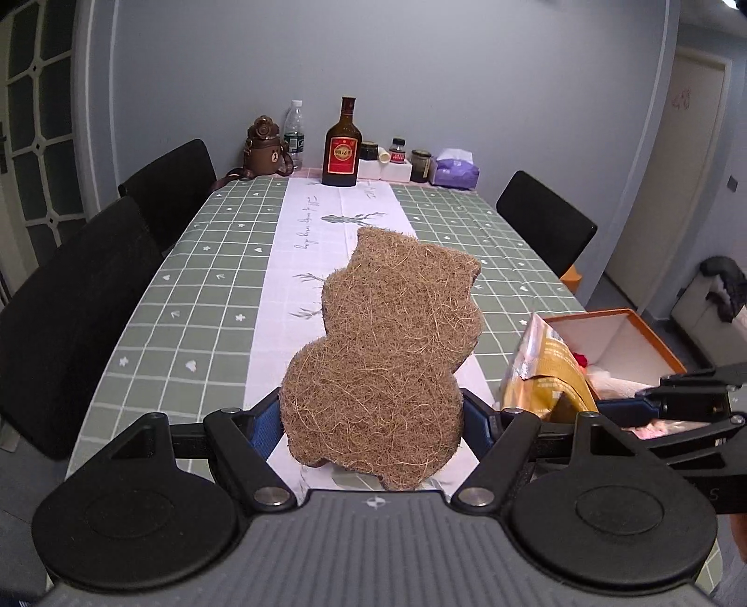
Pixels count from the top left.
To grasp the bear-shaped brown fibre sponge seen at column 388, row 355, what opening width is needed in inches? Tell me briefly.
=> Somewhere near 2.4 inches.
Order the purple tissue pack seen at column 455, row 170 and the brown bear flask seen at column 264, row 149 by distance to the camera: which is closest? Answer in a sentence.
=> The nearer one is the brown bear flask.
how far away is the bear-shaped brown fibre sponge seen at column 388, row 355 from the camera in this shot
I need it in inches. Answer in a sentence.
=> It's 5.4 inches away.
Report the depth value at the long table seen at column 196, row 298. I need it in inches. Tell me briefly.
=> About 18.5 inches from the camera.
